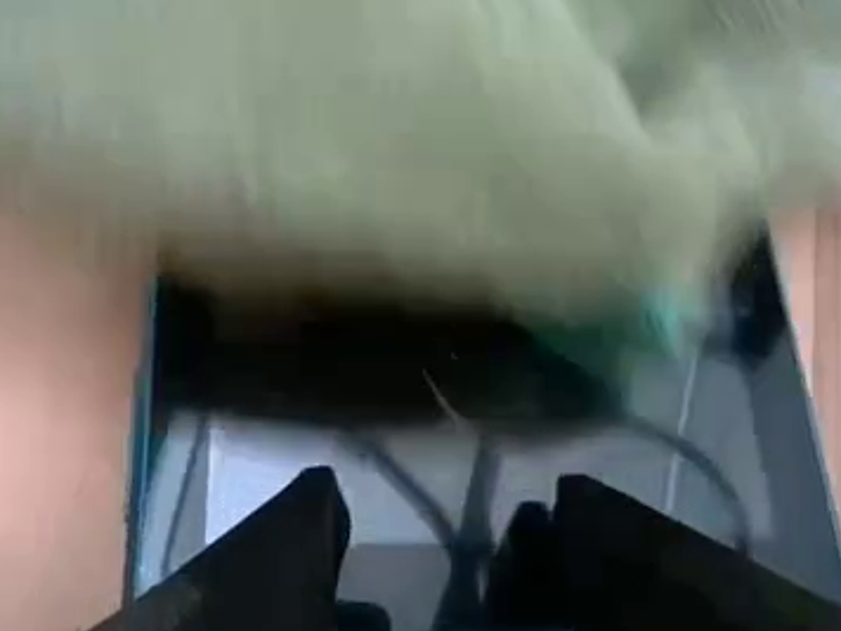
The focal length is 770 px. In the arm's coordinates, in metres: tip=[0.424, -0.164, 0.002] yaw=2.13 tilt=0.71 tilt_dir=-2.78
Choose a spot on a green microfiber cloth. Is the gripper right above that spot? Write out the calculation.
Green microfiber cloth: pixel (499, 124)
Spot straight below the gripper: (441, 517)
Offset right in the image ≈ 0.001 m
Offset up in the image ≈ 0.047 m
Image right, in the arm's axes = (cos(yaw), sin(yaw)) = (cos(2.13), sin(2.13)) = (-0.531, 0.848)
Image up, in the arm's axes = (-sin(yaw), cos(yaw)) = (-0.848, -0.531)
Move = offset right * image right + offset up * image up = 0.001 * (-0.531, 0.848) + 0.047 * (-0.848, -0.531) = (-0.040, -0.024) m
Target = tip + move = (0.424, -0.164) + (-0.040, -0.024) = (0.384, -0.188) m
Distance to move = sqrt((-0.040)^2 + (-0.024)^2) = 0.047 m
Lined up (within 0.02 m)? 0.047 >= 0.02, so no
